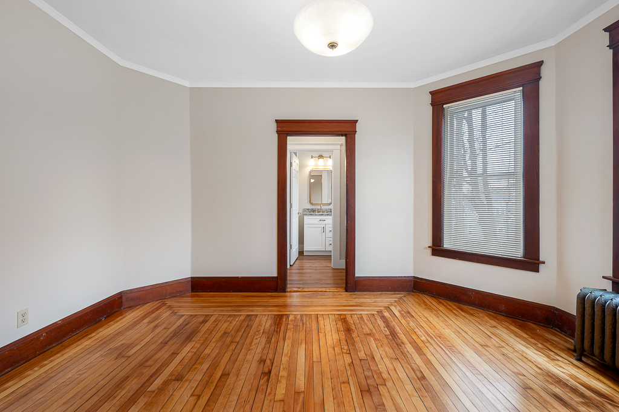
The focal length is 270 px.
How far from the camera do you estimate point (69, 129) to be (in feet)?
8.18

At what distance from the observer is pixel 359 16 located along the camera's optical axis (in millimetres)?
1710

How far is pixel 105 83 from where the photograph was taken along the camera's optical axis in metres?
2.93

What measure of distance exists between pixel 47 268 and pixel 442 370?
3.28m

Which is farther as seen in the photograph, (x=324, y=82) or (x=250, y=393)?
(x=324, y=82)

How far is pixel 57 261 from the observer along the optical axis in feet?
7.88

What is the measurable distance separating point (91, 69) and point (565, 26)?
4.60 m

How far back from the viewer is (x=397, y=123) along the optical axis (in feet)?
12.2

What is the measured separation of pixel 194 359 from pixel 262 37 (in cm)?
295

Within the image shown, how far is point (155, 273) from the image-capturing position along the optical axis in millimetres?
3426

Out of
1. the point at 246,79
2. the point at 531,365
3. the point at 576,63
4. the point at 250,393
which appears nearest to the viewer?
the point at 250,393

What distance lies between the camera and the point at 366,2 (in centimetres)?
220

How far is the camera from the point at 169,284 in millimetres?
3525

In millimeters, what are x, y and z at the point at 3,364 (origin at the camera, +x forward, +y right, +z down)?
(1963, -2197, 1139)

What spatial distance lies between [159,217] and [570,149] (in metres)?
4.47

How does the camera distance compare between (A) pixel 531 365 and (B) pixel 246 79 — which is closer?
(A) pixel 531 365

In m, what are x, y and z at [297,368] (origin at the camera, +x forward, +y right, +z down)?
(2.01, -0.09, 1.20)

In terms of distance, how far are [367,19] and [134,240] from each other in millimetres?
3302

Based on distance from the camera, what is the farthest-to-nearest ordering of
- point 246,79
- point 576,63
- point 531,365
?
point 246,79, point 576,63, point 531,365

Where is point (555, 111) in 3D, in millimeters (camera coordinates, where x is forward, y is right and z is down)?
(2709, 2444, -936)

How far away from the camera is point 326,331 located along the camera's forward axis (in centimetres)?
259

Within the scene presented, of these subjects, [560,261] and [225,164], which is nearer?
[560,261]

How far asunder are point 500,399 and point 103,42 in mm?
4513
